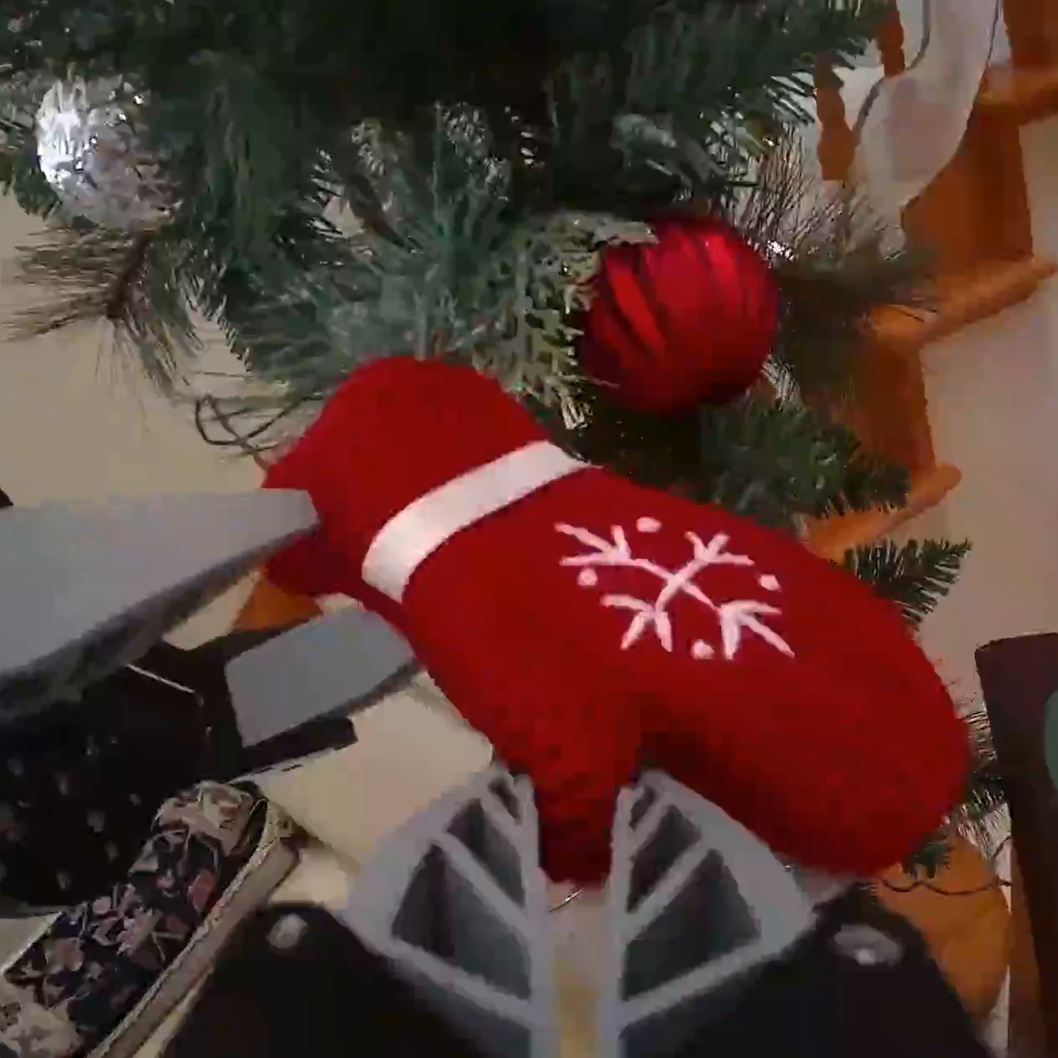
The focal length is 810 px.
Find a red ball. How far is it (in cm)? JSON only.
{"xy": [688, 303], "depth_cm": 27.2}
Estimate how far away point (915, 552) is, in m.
0.47
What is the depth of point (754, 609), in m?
0.11
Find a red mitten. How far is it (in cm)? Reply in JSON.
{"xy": [606, 624], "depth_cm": 10.5}
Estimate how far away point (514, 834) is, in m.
0.09
